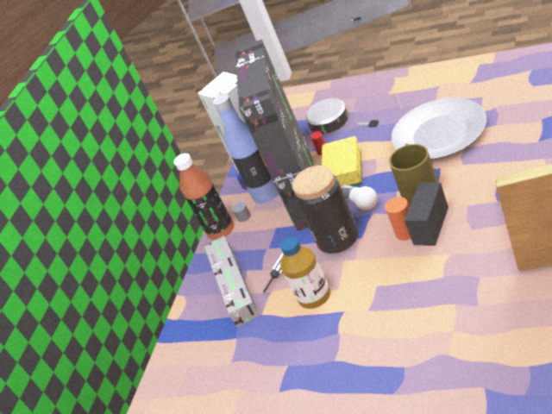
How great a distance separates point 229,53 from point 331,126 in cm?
203.6

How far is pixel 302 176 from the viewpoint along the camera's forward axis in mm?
1404

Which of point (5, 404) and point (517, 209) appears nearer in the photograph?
point (517, 209)

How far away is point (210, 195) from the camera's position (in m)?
1.540

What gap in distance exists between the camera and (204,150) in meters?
3.157

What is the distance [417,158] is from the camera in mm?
1469

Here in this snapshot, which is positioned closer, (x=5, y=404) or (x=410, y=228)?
(x=410, y=228)

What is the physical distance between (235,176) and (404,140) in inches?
14.13

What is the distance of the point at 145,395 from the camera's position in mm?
1364

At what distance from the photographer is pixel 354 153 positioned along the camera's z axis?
5.177 ft

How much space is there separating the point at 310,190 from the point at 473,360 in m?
0.377

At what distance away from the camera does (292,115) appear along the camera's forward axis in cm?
159.3

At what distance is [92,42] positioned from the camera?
73.25 inches

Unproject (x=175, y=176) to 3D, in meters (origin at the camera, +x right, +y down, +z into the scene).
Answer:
(-0.254, -0.077, 2.127)

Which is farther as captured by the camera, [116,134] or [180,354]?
[116,134]

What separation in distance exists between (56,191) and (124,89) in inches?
14.41

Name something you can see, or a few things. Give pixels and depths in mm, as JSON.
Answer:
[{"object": "jar", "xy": [325, 209], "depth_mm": 1381}, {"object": "plate", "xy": [441, 126], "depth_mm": 1603}]

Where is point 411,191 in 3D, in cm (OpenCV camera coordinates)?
(23.2, -2.6, 143.9)
